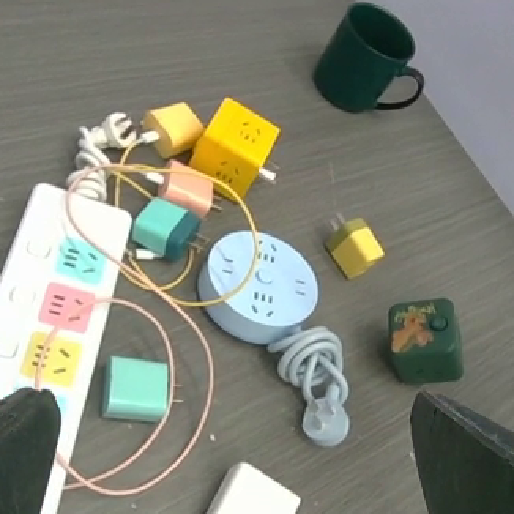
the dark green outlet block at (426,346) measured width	5.8 centimeters.
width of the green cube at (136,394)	4.5 centimeters.
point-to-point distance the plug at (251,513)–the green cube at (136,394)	11.5 centimeters.
